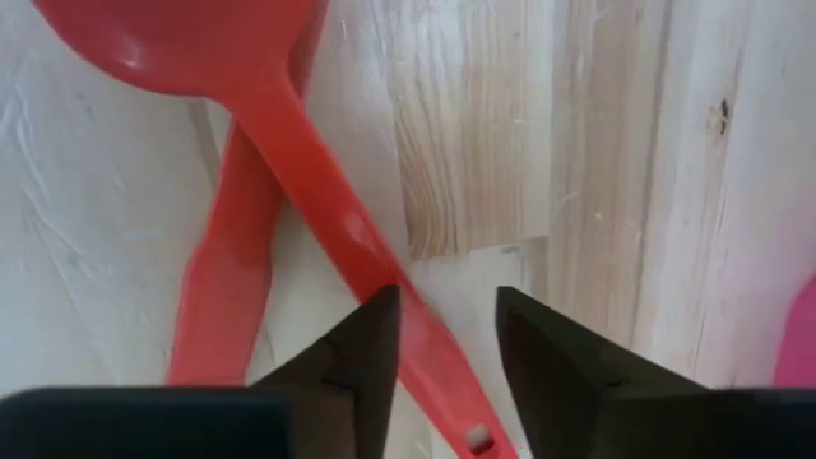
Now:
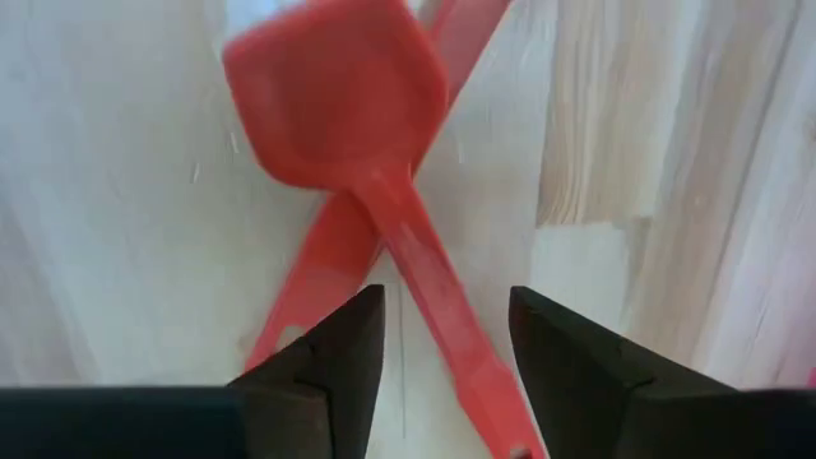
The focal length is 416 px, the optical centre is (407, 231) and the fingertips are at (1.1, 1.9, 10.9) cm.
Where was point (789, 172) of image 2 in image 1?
[700, 173]
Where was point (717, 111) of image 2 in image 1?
[601, 116]
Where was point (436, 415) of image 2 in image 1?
out of view
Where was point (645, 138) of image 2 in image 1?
[520, 156]
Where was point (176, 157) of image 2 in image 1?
out of view
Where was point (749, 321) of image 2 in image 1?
[687, 333]
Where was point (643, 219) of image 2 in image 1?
[537, 240]
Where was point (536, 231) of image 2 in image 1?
[412, 266]
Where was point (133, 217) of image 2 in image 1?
out of view
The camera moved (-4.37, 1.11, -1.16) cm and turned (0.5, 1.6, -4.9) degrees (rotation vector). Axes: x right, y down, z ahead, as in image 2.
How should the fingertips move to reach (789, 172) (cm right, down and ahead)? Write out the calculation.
Same point in image 1: (700, 173)
Lens distortion: small
With the camera's turn undone = (700, 173) rotated by (-0.5, -1.6, 4.9) degrees = (686, 202)
Shift in x = 686 - 789 = -103 px
Pixels from centre = 686 - 407 = 279 px
Depth = (focal length × move right - pixels from centre × move ahead) / shift = (416 × (-4.37) - 279 × (-1.16)) / (-103) = (-1817.92 - (-323.64)) / (-103) = -1494.28 / (-103) = 14.5 cm
Right of the camera ≈ 13.5 cm
Down from the camera ≈ -2.1 cm
Offset = (right, down, depth) - fingertips = (13.5, -2.1, 14.5) - (1.1, 1.9, 10.9) = (12.4, -4.0, 3.6) cm
Would the fingertips close on that exact spot? no
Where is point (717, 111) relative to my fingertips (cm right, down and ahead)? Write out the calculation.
Same point in image 1: (601, 116)
Lens distortion: small
With the camera's turn undone = (601, 116) rotated by (-0.5, -1.6, 4.9) degrees = (595, 138)
Shift in x = 595 - 717 = -122 px
Pixels from centre = 595 - 407 = 188 px
Depth = (focal length × move right - pixels from centre × move ahead) / shift = (416 × (-4.37) - 188 × (-1.16)) / (-122) = (-1817.92 - (-218.08)) / (-122) = -1599.84 / (-122) = 13.1 cm
Right of the camera = (x - centre x) × depth / focal length = (717 - 407) × 13.1 / 416 = 9.8 cm
Down from the camera = (y - centre y) × depth / focal length = (111 - 231) × 13.1 / 416 = -3.8 cm
Offset = (right, down, depth) - fingertips = (9.8, -3.8, 13.1) - (1.1, 1.9, 10.9) = (8.7, -5.7, 2.2) cm
Would the fingertips close on that exact spot? no
